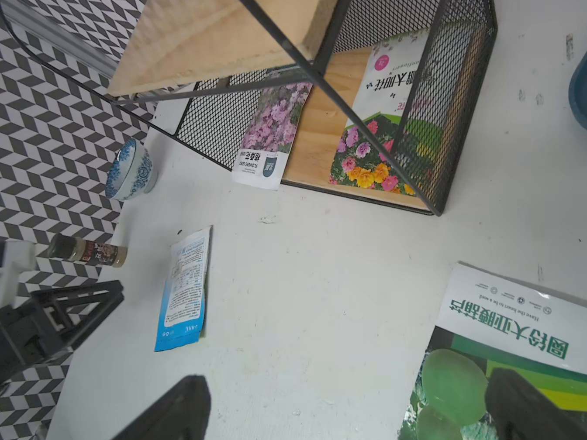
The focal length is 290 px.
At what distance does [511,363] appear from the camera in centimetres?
17.1

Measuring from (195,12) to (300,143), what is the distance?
17.0cm

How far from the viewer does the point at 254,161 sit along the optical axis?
380mm

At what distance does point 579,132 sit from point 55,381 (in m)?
0.962

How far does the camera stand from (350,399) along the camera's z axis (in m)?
0.234

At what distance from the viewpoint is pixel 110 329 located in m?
0.534

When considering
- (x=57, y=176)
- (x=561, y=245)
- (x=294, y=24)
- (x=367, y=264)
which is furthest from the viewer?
(x=57, y=176)

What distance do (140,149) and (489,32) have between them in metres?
0.577

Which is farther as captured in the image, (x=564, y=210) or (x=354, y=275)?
(x=354, y=275)

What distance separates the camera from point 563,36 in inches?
7.94

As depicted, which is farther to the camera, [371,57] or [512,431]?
[371,57]

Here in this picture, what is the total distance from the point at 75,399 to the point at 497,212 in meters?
0.694

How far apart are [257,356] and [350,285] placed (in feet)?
0.405

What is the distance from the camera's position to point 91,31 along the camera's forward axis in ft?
2.175

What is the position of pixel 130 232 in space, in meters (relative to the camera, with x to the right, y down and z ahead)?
(-0.305, 0.021, 0.585)

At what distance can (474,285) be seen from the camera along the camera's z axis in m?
0.194

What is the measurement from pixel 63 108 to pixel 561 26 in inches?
35.15

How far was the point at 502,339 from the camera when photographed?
17.7 cm

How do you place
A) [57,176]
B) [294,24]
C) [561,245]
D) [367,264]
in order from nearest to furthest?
[294,24]
[561,245]
[367,264]
[57,176]

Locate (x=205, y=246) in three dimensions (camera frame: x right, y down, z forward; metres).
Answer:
(-0.114, 0.032, 0.403)

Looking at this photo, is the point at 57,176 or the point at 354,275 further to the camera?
the point at 57,176

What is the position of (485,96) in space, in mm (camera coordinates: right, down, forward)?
(158, -95, 226)

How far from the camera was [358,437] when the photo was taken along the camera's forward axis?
22.2 centimetres
